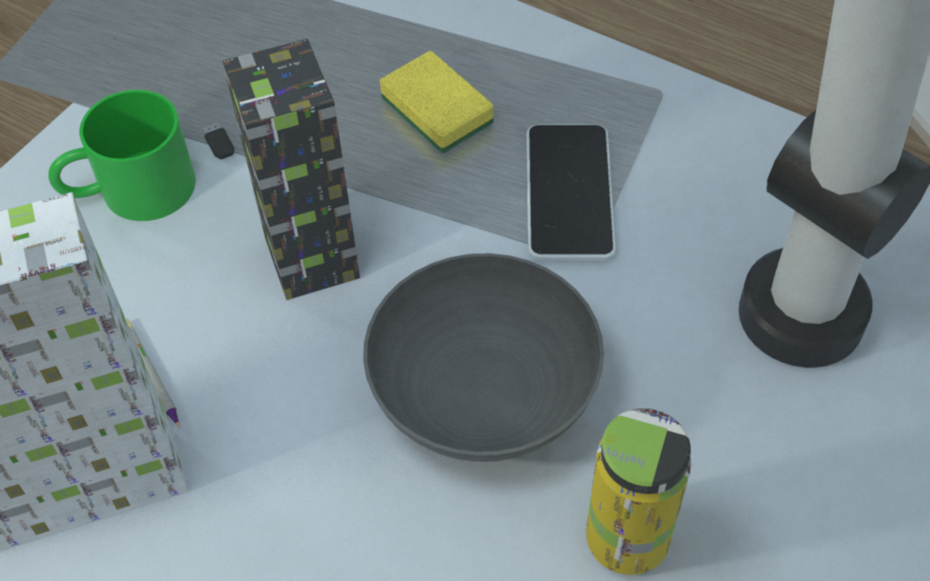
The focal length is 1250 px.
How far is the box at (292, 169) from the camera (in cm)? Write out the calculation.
True size ≈ 6.9 cm
Edges: (251, 180), (342, 158)
Apparent size = √((342 − 251)² + (180 − 158)²) = 94 px
Depth = focal length × true size ÷ apparent size = 1250 × 6.9 ÷ 94 = 91.8 cm
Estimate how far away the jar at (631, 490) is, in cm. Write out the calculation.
True size ≈ 6.0 cm
Edges: (592, 485), (683, 498)
Apparent size = √((683 − 592)² + (498 − 485)²) = 92 px
Depth = focal length × true size ÷ apparent size = 1250 × 6.0 ÷ 92 = 81.5 cm
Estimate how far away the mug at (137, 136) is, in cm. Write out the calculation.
True size ≈ 10.8 cm
Edges: (110, 208), (154, 92)
Apparent size = √((154 − 110)² + (208 − 92)²) = 124 px
Depth = focal length × true size ÷ apparent size = 1250 × 10.8 ÷ 124 = 108.9 cm
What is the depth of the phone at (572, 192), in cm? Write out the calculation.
True size ≈ 7.3 cm
Edges: (527, 193), (611, 192)
Apparent size = √((611 − 527)² + (193 − 192)²) = 84 px
Depth = focal length × true size ÷ apparent size = 1250 × 7.3 ÷ 84 = 108.6 cm
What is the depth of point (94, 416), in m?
0.823
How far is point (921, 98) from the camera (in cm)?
175.2
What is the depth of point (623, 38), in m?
2.495
